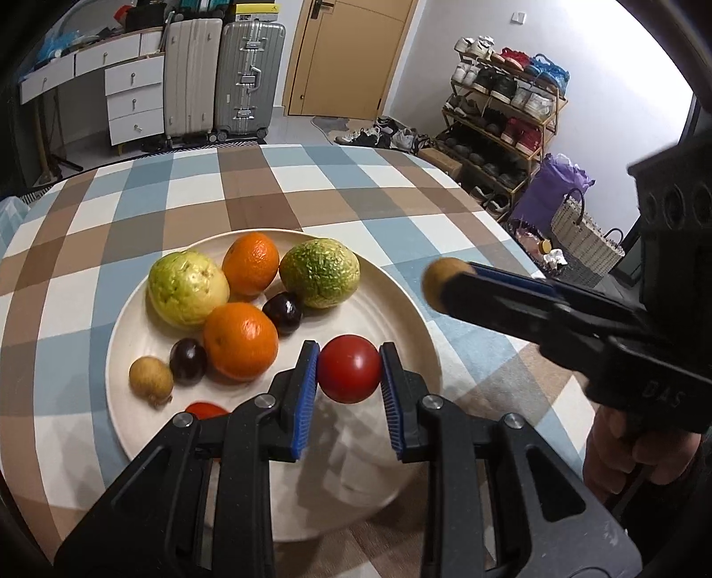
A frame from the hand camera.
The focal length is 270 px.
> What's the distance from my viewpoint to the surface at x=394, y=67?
Roughly 183.9cm from the viewpoint.
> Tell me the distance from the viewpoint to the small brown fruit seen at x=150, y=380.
Approximately 10.6cm.
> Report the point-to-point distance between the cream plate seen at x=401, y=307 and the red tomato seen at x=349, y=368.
approx 8.6cm
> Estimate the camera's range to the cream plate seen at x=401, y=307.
18.6cm or so.
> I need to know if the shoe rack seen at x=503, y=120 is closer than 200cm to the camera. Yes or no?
yes
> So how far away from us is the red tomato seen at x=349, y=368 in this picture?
It's about 11.0cm away.
